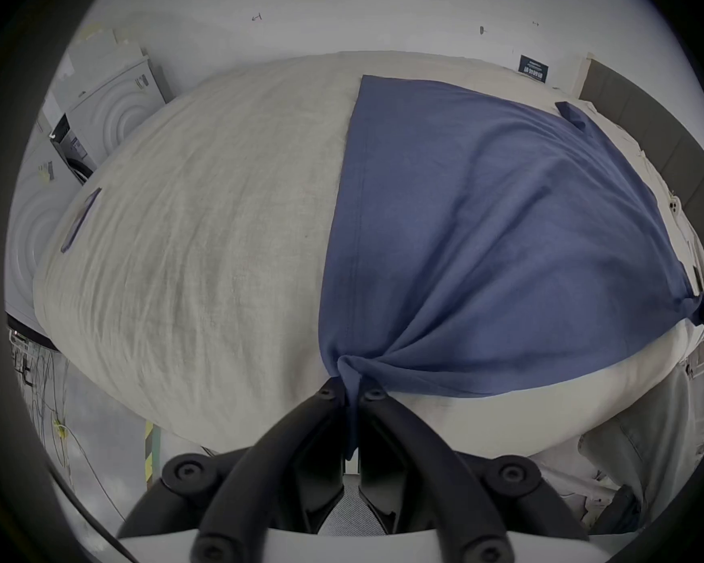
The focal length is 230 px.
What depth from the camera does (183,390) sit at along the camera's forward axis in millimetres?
116

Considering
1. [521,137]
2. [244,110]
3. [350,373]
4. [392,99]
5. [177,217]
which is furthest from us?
[244,110]

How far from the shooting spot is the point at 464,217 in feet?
0.492

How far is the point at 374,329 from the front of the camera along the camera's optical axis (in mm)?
125

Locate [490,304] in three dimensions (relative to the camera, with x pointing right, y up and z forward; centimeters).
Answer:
(8.6, -1.4, 12.6)

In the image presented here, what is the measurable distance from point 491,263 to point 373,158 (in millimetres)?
130

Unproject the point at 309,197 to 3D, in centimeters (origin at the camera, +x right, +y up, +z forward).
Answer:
(-3.3, 6.5, 16.7)

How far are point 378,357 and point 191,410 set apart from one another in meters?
0.130

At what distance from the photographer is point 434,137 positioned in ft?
0.631

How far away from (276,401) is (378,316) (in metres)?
0.077

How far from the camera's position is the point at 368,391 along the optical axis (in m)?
0.090

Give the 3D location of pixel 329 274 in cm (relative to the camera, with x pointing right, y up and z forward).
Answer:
(-1.4, 0.4, 13.9)

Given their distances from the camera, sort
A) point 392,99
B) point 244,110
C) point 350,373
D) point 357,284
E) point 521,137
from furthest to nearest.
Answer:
point 244,110
point 392,99
point 521,137
point 357,284
point 350,373

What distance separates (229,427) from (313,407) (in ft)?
0.261

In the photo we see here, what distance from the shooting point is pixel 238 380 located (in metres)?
0.118

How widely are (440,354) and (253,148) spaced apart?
26.3cm

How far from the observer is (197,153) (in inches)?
8.99

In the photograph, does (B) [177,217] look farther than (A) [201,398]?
Yes

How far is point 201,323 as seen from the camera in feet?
0.430

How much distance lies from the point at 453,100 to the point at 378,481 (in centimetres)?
42.8

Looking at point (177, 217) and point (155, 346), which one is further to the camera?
point (177, 217)

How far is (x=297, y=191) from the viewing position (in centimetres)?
17.2

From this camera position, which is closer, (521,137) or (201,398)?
(201,398)
